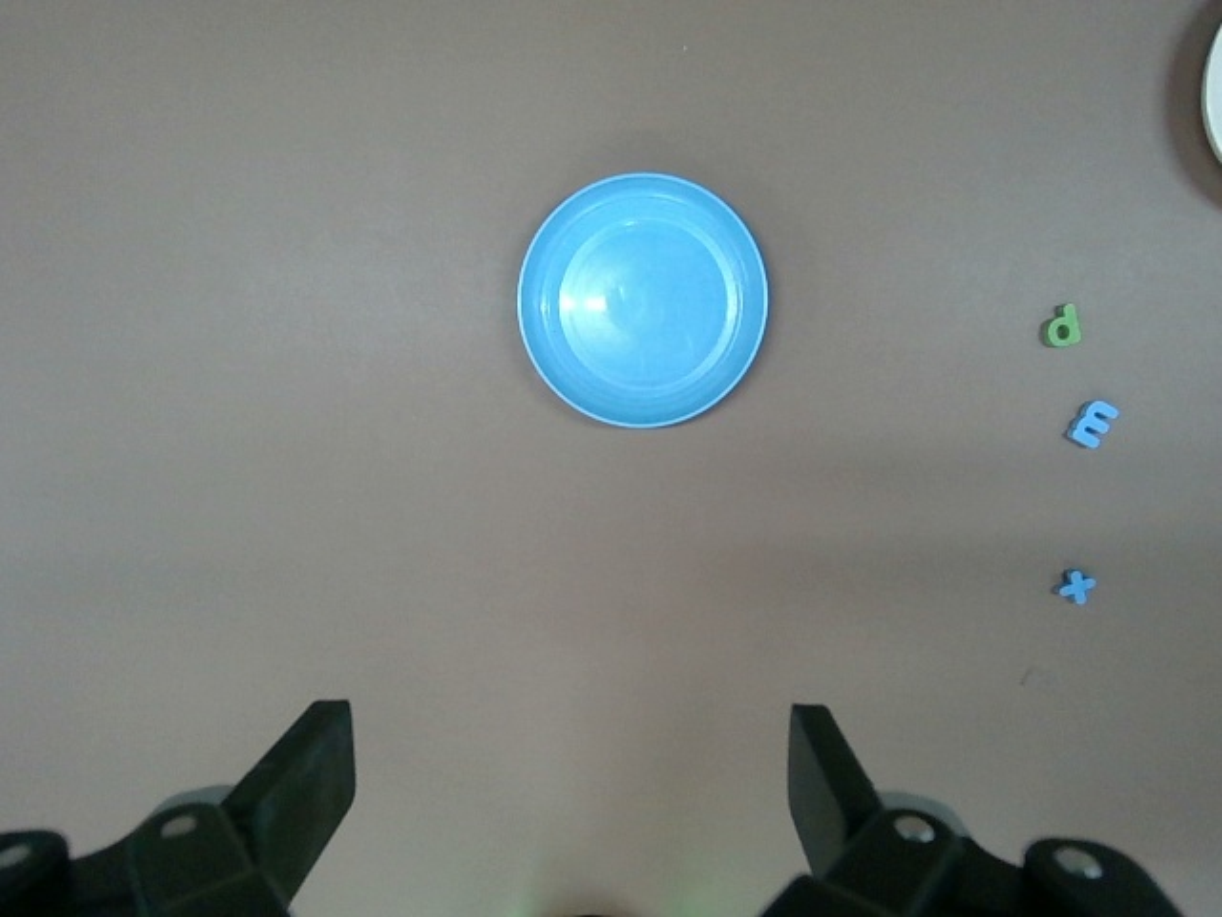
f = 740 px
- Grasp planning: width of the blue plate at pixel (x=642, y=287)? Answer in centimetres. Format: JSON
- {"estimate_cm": 20}
